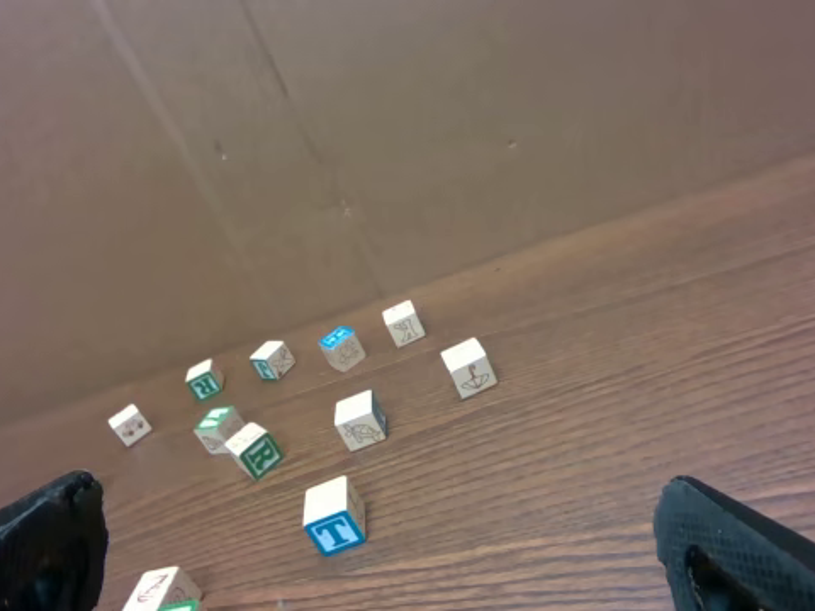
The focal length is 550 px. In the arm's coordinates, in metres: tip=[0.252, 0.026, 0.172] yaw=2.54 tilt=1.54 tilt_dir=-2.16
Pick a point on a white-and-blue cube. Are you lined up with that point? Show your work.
White-and-blue cube: pixel (343, 353)
Where the gripper would land if lowered straight down: below the picture
Offset right in the picture ~ -0.127 m
Offset up in the picture ~ 0.383 m
Picture right, in the arm's axes = (cos(yaw), sin(yaw)) = (cos(2.54), sin(2.54)) = (-0.824, 0.566)
Picture up, in the arm's axes = (-sin(yaw), cos(yaw)) = (-0.566, -0.824)
Move = offset right * picture right + offset up * picture up = -0.127 * (-0.824, 0.566) + 0.383 * (-0.566, -0.824) = (-0.112, -0.387) m
Target = tip + move = (0.252, 0.026) + (-0.112, -0.387) = (0.140, -0.361) m
Length of the move = sqrt((-0.112)**2 + (-0.387)**2) = 0.403 m
Lined up (within 0.02 m)? 0.403 >= 0.02, so no
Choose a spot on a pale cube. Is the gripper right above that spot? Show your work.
Pale cube: pixel (359, 416)
Where the gripper would land if lowered straight down: below the picture
Offset right in the picture ~ -0.097 m
Offset up in the picture ~ 0.257 m
Picture right, in the arm's axes = (cos(yaw), sin(yaw)) = (cos(2.54), sin(2.54)) = (-0.824, 0.566)
Picture up, in the arm's axes = (-sin(yaw), cos(yaw)) = (-0.566, -0.824)
Move = offset right * picture right + offset up * picture up = -0.097 * (-0.824, 0.566) + 0.257 * (-0.566, -0.824) = (-0.066, -0.267) m
Target = tip + move = (0.252, 0.026) + (-0.066, -0.267) = (0.186, -0.241) m
Length of the move = sqrt((-0.066)**2 + (-0.267)**2) = 0.275 m
Lined up (within 0.02 m)? 0.275 >= 0.02, so no
